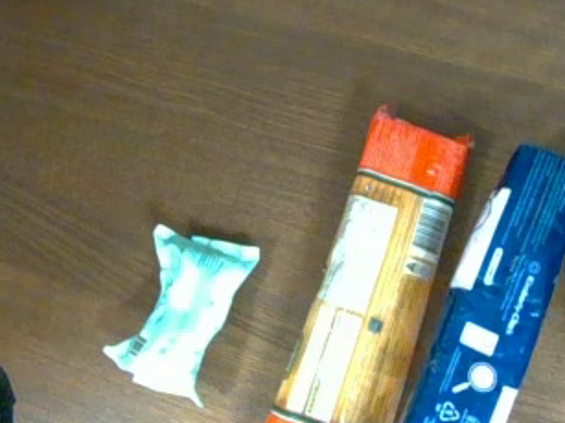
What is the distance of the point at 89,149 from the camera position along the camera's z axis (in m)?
0.542

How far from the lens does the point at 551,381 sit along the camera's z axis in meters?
0.420

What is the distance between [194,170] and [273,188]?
2.81 inches

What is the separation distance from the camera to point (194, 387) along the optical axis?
0.448 meters

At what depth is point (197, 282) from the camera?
0.457 metres

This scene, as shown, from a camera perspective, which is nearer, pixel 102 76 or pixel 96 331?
pixel 96 331

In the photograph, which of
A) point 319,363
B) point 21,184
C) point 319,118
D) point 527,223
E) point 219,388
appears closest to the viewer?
point 527,223

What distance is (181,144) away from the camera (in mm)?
526

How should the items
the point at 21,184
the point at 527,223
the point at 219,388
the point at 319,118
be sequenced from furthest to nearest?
1. the point at 21,184
2. the point at 319,118
3. the point at 219,388
4. the point at 527,223

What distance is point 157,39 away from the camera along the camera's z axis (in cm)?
55.7

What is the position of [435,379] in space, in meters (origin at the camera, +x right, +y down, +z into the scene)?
(0.096, 0.105, 0.371)

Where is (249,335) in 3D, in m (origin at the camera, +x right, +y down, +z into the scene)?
(-0.024, 0.095, 0.473)

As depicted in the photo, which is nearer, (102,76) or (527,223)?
(527,223)

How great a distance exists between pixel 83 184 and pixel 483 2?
0.382 meters

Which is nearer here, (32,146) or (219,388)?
(219,388)

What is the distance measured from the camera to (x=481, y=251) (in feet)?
1.263

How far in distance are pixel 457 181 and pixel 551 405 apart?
17.5 cm

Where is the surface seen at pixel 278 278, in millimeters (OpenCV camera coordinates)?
(-2, 53, 479)

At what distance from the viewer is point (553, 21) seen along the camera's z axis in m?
0.485

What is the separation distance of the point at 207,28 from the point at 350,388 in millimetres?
340

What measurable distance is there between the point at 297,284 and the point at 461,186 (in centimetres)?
15.2

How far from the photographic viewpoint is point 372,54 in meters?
0.511

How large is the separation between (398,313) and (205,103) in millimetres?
249
